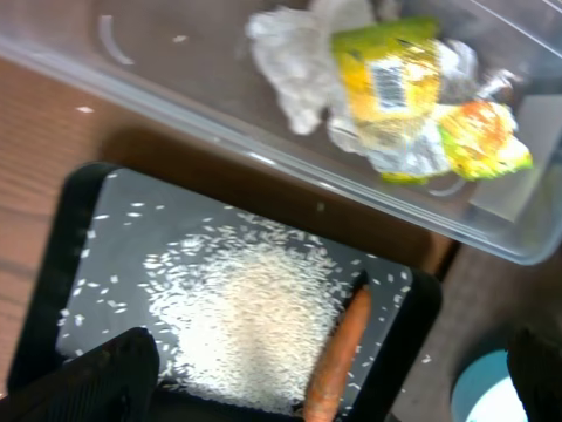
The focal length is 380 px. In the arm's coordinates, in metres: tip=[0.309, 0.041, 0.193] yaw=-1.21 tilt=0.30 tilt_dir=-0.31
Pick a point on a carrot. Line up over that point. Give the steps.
Carrot: pixel (335, 361)
Where the gripper would land: (278, 197)
Error right in the picture ≈ 0.041 m
Error up in the picture ≈ -0.133 m
Picture right, in the arm's axes = (cos(yaw), sin(yaw)) = (cos(-1.21), sin(-1.21)) = (0.353, -0.936)
Picture up, in the arm's axes = (-sin(yaw), cos(yaw)) = (0.936, 0.353)
Move = error right × picture right + error up × picture up = 0.041 × (0.353, -0.936) + (-0.133) × (0.936, 0.353) = (-0.110, -0.085) m
Target = tip + move = (0.309, 0.041) + (-0.110, -0.085) = (0.199, -0.044) m
Distance to move = √((-0.110)² + (-0.085)²) = 0.139 m
Already lined up (within 0.02 m)? 0.139 ≥ 0.02, so no
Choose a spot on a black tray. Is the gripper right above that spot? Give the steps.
Black tray: pixel (39, 359)
Where the gripper would land: (278, 197)
Error right in the picture ≈ -0.174 m
Error up in the picture ≈ -0.111 m
Picture right, in the arm's axes = (cos(yaw), sin(yaw)) = (cos(-1.21), sin(-1.21)) = (0.353, -0.936)
Picture up, in the arm's axes = (-sin(yaw), cos(yaw)) = (0.936, 0.353)
Move = error right × picture right + error up × picture up = -0.174 × (0.353, -0.936) + (-0.111) × (0.936, 0.353) = (-0.165, 0.124) m
Target = tip + move = (0.309, 0.041) + (-0.165, 0.124) = (0.144, 0.165) m
Distance to move = √((-0.165)² + 0.124²) = 0.206 m
Lined up (within 0.02 m)? 0.206 ≥ 0.02, so no
